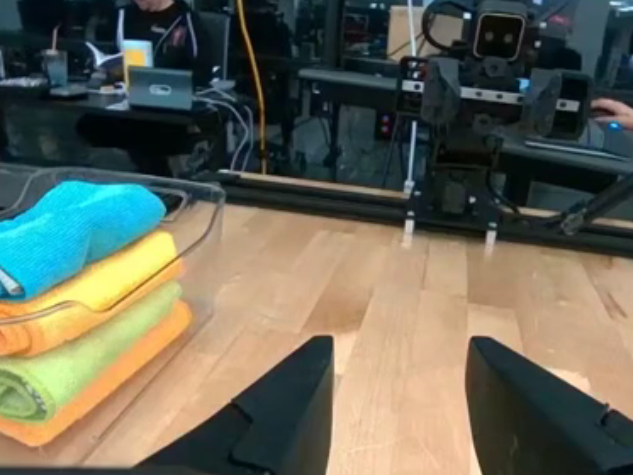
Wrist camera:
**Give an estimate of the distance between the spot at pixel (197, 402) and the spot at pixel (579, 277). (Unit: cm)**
about 44.1 cm

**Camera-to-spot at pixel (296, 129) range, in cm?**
about 312.1 cm

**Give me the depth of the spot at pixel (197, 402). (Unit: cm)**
about 36.3 cm

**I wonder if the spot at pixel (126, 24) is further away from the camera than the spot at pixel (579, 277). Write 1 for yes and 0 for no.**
1

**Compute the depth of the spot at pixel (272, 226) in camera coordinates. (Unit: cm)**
about 68.6 cm

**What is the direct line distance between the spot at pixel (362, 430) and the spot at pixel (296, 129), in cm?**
about 287.1 cm

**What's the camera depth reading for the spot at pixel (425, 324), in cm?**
about 47.3 cm

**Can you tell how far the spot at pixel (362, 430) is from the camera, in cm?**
about 34.4 cm

